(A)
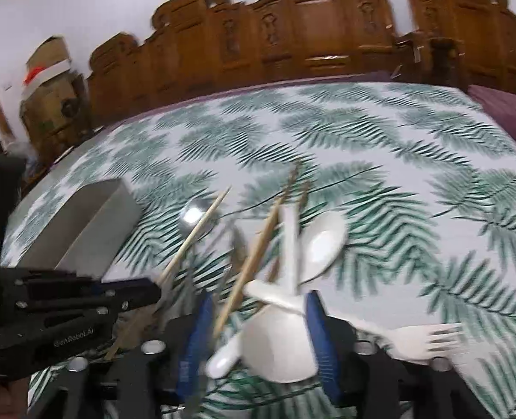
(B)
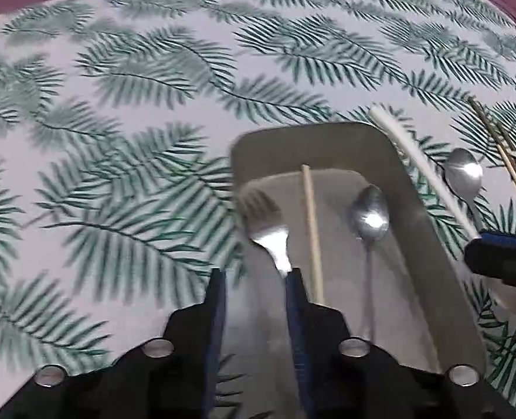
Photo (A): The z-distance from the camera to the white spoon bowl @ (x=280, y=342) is 147 mm.
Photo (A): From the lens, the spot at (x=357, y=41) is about 998 mm away.
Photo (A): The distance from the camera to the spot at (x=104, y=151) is 676 mm.
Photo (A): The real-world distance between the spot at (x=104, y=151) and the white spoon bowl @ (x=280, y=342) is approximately 752 mm.
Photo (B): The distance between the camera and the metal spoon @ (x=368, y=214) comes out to 257 mm.
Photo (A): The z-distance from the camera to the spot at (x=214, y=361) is 151 mm.
